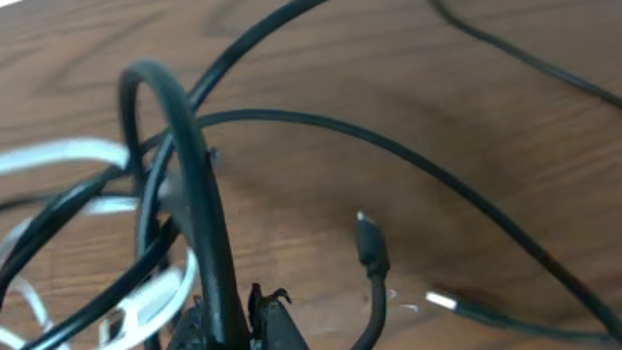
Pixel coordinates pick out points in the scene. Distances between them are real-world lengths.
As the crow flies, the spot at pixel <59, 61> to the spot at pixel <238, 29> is 146 millimeters.
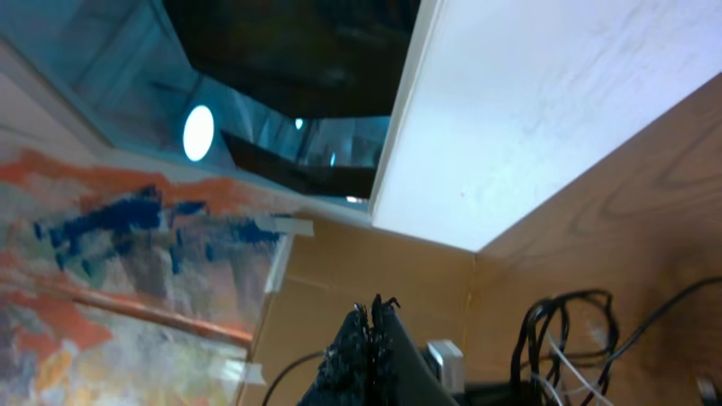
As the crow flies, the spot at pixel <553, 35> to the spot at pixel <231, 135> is 825 millimeters.
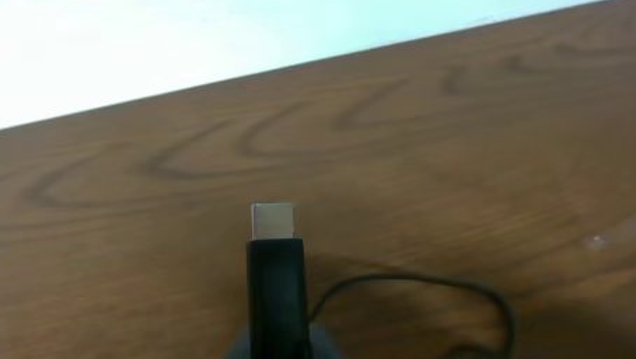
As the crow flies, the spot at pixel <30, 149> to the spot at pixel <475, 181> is 440 millimeters.
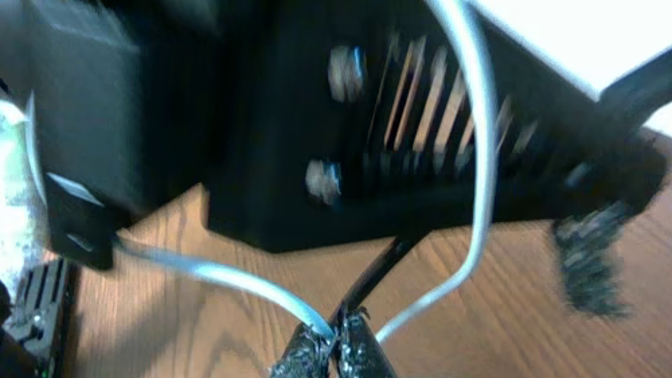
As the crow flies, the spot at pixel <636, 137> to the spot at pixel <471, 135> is 30 millimeters.
